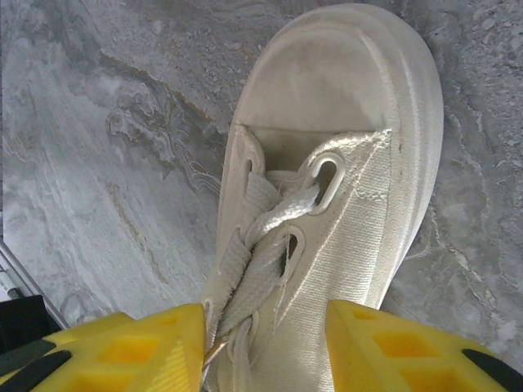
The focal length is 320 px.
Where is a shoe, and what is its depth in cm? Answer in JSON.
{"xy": [337, 132], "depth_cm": 11.3}
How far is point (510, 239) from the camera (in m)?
0.13
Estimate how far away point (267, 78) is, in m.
0.13
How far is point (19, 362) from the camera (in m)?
0.10
